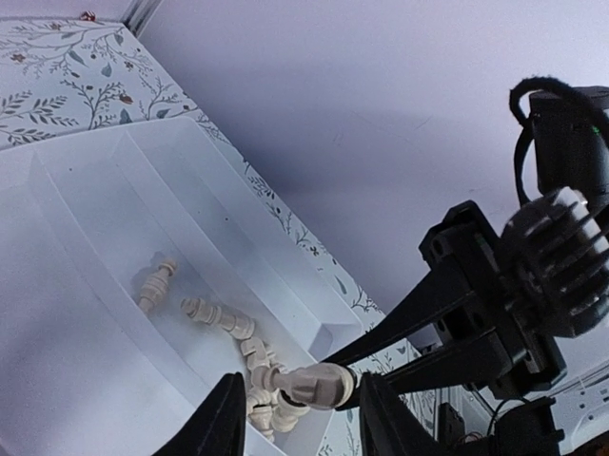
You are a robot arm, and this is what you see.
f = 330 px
(1) the move, not forward, that aims the claw at the white tray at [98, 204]? Reply in plain English.
Solution: Lining the jaws up with the white tray requires a translation of 14.7 cm to the left and 1.2 cm up.
(2) How far in front of the tool tip does the floral cloth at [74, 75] sit along the gripper's pointing direction, ignoring sideways offset? Reply in plain English.
Solution: The along-axis distance from the fingertips to the floral cloth works out to 22.2 cm.
(3) Which direction, left or right, aligns the end effector with the floral cloth? Reply in plain English.
Solution: To grasp the floral cloth, the jaws have to slide left.
(4) Would you say the end effector should go up or down, in its camera view, to point directly at the floral cloth? Reply in plain English.
Solution: Seen from the hand camera, aiming at the floral cloth calls for a shift up.
(5) How far does the hand have to reach forward to get level with the white tray? Reply in plain English.
Solution: Counting only the direction the gripper points, the white tray is ahead of the jaw tips by 12.6 cm.
